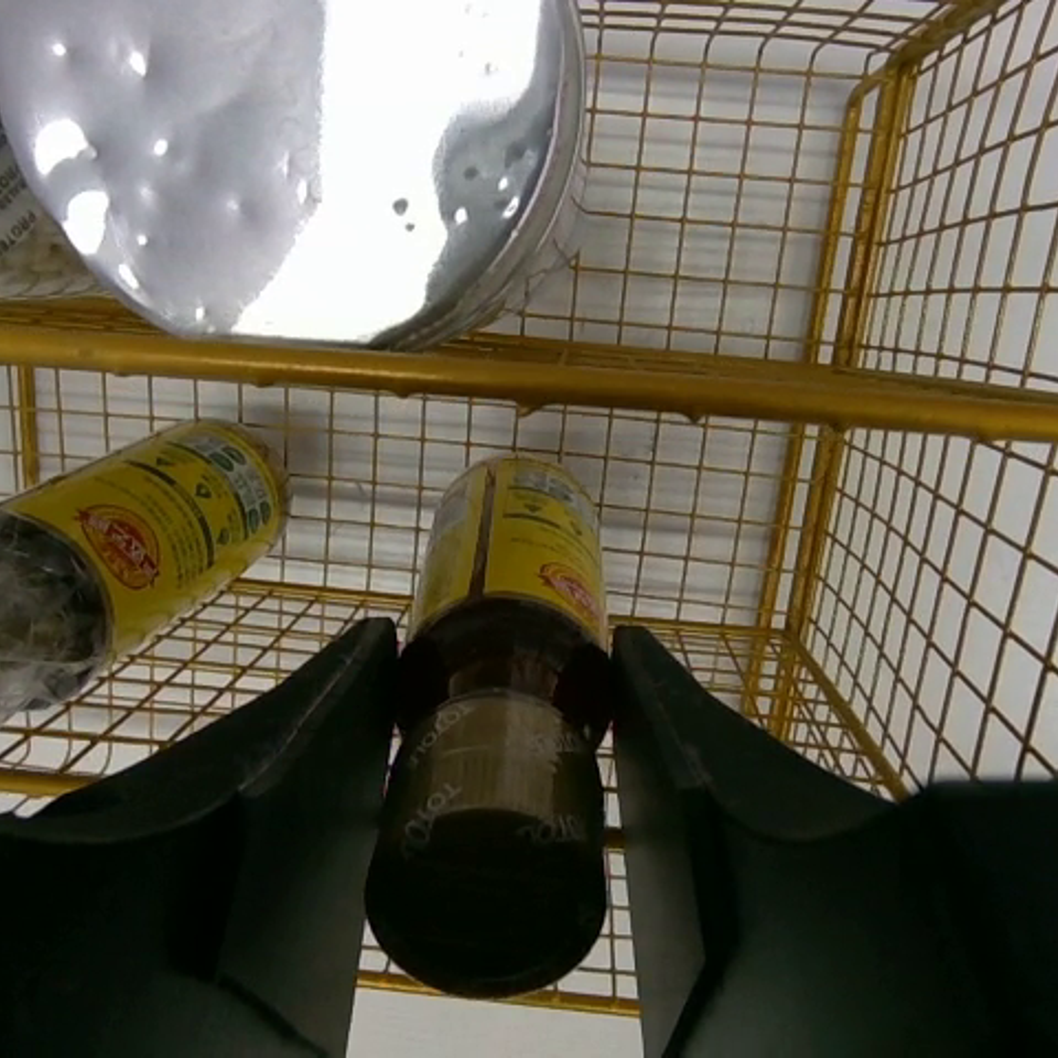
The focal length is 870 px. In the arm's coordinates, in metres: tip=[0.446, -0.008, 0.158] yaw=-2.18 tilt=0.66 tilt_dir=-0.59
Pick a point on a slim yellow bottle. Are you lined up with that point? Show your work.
Slim yellow bottle: pixel (510, 552)
Where the gripper would land if lowered vertically: (506, 641)
Offset right in the picture ≈ 0.000 m
Offset up in the picture ≈ 0.014 m
Picture right, in the arm's axes = (cos(yaw), sin(yaw)) = (cos(-2.18), sin(-2.18)) = (-0.572, -0.820)
Picture up, in the arm's axes = (-sin(yaw), cos(yaw)) = (0.820, -0.572)
Move = offset right × picture right + offset up × picture up = 0.000 × (-0.572, -0.820) + 0.014 × (0.820, -0.572) = (0.011, -0.008) m
New position = tip + move = (0.446, -0.008) + (0.011, -0.008) = (0.457, -0.016) m
Distance to move = √(0.011² + (-0.008)²) = 0.014 m
Lined up (within 0.02 m)? 0.014 < 0.02, so yes
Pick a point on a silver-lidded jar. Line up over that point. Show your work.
Silver-lidded jar: pixel (305, 133)
Where the gripper would land if lowered vertically: (506, 641)
Offset right in the picture ≈ -0.016 m
Offset up in the picture ≈ 0.069 m
Picture right, in the arm's axes = (cos(yaw), sin(yaw)) = (cos(-2.18), sin(-2.18)) = (-0.572, -0.820)
Picture up, in the arm's axes = (-sin(yaw), cos(yaw)) = (0.820, -0.572)
Move = offset right × picture right + offset up × picture up = -0.016 × (-0.572, -0.820) + 0.069 × (0.820, -0.572) = (0.066, -0.026) m
New position = tip + move = (0.446, -0.008) + (0.066, -0.026) = (0.512, -0.034) m
Distance to move = √(0.066² + (-0.026)²) = 0.071 m
Lined up before moving (within 0.02 m)? 0.071 ≥ 0.02, so no
